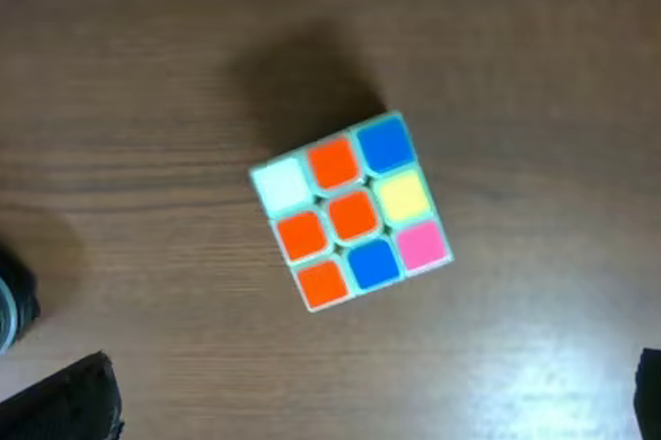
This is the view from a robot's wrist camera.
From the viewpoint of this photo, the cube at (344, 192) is 18 centimeters away.
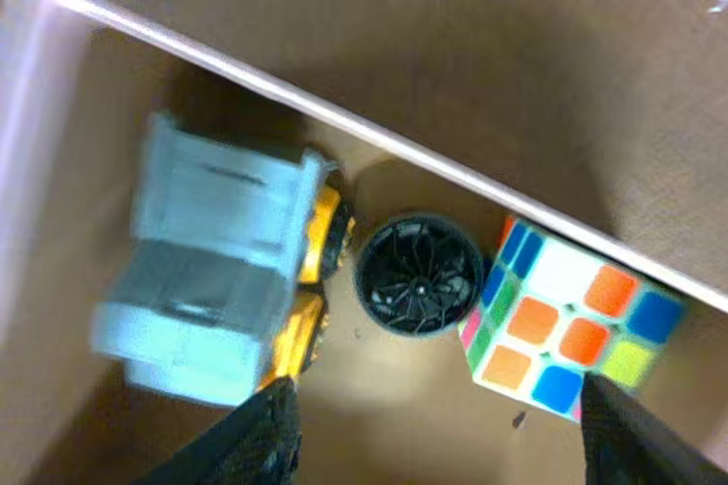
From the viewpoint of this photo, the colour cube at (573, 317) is 15 centimeters away.
